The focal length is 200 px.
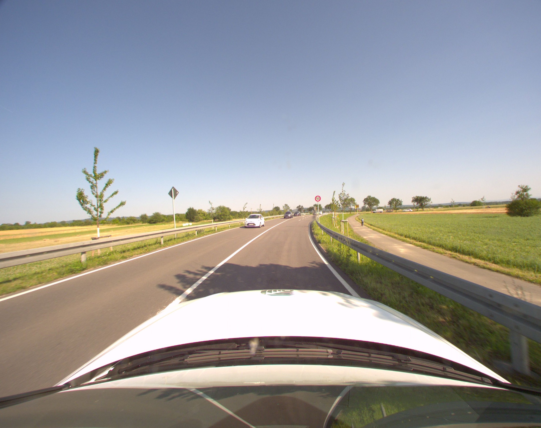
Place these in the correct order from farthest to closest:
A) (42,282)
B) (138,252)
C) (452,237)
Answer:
(452,237), (138,252), (42,282)

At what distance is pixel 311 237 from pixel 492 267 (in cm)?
912

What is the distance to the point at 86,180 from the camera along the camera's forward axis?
9023 mm

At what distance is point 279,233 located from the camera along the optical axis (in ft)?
48.4

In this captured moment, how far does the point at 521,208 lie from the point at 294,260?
58.2 meters

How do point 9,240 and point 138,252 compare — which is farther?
point 9,240

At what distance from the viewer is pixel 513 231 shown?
1876 centimetres

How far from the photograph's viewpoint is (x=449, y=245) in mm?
15175

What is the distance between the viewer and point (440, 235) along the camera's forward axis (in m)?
19.7

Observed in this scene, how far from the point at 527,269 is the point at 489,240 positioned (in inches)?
355

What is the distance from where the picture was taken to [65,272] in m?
5.19

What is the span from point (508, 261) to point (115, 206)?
68.5 feet

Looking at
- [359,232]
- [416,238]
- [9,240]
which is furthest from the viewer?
[9,240]

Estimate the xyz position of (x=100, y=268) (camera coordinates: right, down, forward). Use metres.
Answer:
(-4.92, 1.56, 5.72)

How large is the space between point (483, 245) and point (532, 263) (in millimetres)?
4964

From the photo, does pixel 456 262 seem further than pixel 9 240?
No

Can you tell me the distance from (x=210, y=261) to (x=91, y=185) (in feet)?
26.1

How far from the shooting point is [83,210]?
9.02 metres

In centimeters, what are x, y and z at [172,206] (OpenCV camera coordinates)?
(-622, -40, 1236)

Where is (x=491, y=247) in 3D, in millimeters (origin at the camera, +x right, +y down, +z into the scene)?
(14099, 2221, 13165)

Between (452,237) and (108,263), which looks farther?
(452,237)

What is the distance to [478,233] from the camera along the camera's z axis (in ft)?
65.8

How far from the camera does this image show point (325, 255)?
7219 mm
